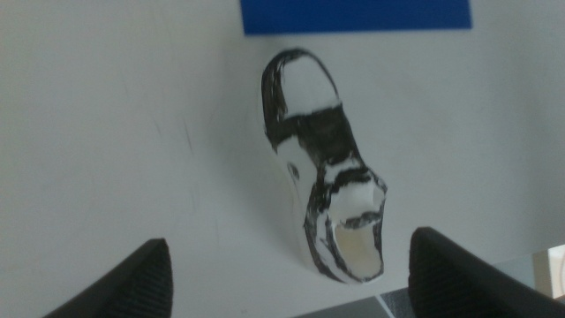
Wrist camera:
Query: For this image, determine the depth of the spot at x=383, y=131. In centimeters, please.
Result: Approx. 31.0 centimeters
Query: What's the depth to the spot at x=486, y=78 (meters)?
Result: Approx. 0.340 meters
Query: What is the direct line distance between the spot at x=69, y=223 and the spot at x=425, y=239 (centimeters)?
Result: Approx. 22.1 centimeters
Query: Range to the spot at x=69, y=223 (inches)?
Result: Approx. 9.7 inches
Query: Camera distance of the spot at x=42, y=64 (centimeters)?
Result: Approx. 24.4 centimeters
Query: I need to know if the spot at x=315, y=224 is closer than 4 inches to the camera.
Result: No
